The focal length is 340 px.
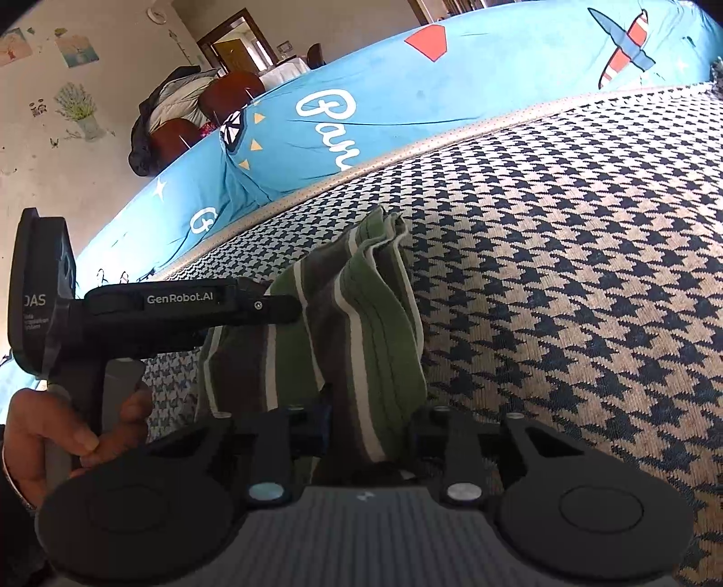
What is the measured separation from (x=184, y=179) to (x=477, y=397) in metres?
0.578

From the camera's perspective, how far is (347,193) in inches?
15.36

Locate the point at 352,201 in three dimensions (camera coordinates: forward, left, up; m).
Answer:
(0.367, 0.014, 0.127)

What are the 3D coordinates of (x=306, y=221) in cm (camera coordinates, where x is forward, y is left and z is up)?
(38.8, 6.9, 11.0)

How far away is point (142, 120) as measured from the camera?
1231mm

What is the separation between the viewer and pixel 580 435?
11.3 cm

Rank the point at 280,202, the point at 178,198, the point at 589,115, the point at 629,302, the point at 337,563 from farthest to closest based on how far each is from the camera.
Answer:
the point at 178,198 → the point at 280,202 → the point at 589,115 → the point at 629,302 → the point at 337,563

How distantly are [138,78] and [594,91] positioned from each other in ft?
8.269

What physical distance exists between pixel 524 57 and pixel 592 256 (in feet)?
1.116

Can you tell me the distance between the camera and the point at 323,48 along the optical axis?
295.2cm

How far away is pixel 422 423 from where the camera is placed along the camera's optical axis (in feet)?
0.305

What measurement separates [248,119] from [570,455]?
0.546 m

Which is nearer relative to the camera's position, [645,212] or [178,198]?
[645,212]

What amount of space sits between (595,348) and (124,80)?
254.4cm

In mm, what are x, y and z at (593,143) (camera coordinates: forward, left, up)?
(242, -224, 166)

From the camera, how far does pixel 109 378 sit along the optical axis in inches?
5.71

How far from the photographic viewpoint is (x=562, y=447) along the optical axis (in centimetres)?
6.7

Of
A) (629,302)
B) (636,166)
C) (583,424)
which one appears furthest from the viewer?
(636,166)

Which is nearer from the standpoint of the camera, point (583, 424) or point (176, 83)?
point (583, 424)

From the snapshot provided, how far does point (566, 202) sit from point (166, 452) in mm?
278

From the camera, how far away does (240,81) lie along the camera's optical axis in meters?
1.266

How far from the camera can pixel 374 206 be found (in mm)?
334

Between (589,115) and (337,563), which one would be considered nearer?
(337,563)
